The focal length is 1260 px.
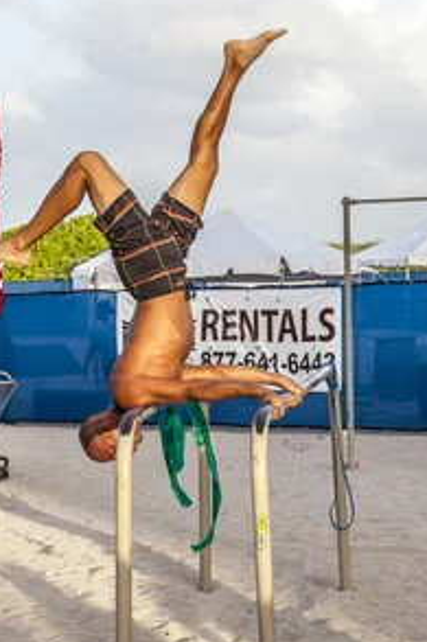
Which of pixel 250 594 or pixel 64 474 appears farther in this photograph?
pixel 64 474

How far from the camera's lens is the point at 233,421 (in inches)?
633

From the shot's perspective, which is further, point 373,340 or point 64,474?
point 373,340

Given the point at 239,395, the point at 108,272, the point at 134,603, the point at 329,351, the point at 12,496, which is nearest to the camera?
the point at 239,395

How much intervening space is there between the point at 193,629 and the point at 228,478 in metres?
5.14

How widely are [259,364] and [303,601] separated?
6.90 metres

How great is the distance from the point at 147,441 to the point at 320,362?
2494 millimetres

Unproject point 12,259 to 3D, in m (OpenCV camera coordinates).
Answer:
(-0.81, -0.25, 5.07)

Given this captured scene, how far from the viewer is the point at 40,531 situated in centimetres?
983

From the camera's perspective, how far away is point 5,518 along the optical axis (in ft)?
34.2

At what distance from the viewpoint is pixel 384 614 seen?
735 cm

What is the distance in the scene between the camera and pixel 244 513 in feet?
34.3

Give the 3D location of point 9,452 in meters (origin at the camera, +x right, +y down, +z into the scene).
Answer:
(-2.30, 1.48, 14.23)

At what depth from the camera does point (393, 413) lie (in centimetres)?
1547

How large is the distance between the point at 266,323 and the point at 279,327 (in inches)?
6.5

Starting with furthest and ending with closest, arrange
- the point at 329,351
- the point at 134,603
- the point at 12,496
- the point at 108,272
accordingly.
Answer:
the point at 108,272 → the point at 329,351 → the point at 12,496 → the point at 134,603

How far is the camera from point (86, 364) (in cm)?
1636

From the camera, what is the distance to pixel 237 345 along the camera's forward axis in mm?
14484

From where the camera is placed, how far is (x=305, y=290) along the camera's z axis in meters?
14.4

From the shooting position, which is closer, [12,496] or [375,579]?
[375,579]

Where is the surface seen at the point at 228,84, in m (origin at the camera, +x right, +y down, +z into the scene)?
(0.06, -0.92, 4.88)

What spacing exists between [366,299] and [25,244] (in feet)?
35.7

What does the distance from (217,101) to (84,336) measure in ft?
38.3
